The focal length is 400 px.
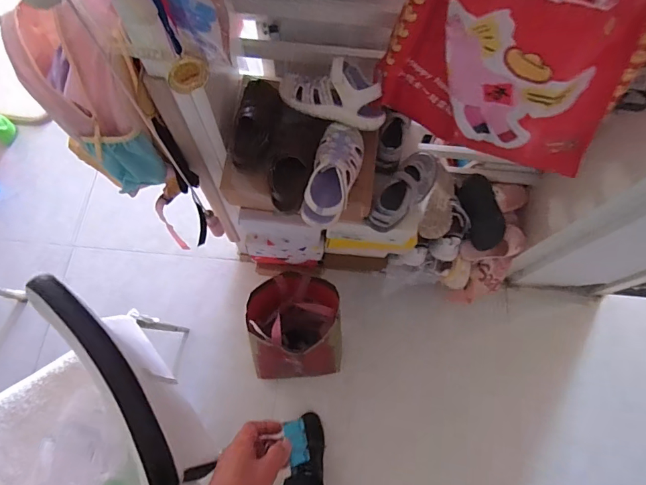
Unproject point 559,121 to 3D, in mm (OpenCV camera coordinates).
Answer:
(386, -197, 646)

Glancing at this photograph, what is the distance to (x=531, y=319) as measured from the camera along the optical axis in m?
1.46

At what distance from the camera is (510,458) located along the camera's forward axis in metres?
1.30

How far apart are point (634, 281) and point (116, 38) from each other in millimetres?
1616

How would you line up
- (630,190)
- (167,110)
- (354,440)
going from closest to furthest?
(167,110), (630,190), (354,440)

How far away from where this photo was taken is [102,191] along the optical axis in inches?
58.91

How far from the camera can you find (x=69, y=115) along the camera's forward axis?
664mm

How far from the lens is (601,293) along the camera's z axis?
4.790 feet

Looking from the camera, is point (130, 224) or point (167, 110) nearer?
point (167, 110)

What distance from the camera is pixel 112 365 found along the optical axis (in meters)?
0.54

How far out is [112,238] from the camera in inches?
57.30

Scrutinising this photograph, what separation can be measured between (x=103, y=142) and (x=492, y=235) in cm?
98.7

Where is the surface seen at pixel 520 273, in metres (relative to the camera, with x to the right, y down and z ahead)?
(0.716, 0.113, 1.441)

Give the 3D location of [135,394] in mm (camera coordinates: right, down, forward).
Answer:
(-258, 209, 546)

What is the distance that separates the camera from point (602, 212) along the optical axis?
3.101 feet

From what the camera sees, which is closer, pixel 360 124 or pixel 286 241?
pixel 360 124

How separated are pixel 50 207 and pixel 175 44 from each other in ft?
4.29

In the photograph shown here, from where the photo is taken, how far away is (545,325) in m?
1.44

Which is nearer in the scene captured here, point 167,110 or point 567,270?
point 167,110

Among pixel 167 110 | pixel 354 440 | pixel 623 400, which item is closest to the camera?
pixel 167 110

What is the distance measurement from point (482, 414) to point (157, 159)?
128.4 cm

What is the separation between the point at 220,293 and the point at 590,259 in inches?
51.45

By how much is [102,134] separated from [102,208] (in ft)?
2.96
